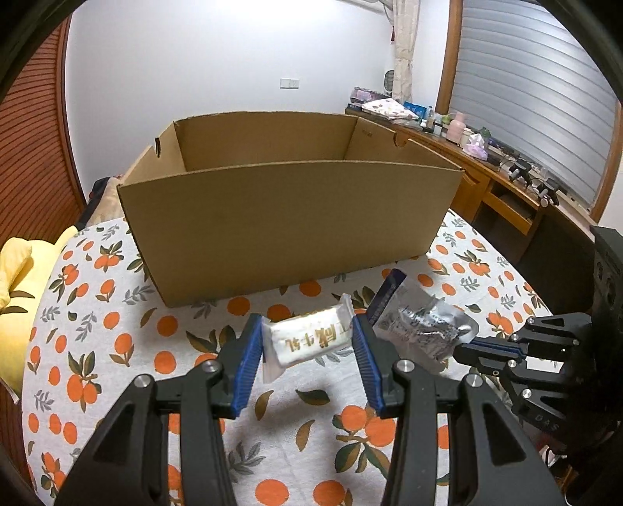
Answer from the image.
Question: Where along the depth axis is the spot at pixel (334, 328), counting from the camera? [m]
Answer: About 0.117 m.

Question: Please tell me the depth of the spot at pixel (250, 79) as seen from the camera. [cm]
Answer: About 148.5 cm.

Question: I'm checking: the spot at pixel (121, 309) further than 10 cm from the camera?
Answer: Yes.

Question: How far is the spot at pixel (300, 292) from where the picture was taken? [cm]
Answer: About 22.2 cm.

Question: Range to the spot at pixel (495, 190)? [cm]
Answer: About 100.1 cm.

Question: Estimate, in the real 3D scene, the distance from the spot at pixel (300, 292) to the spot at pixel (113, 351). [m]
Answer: About 0.185 m.

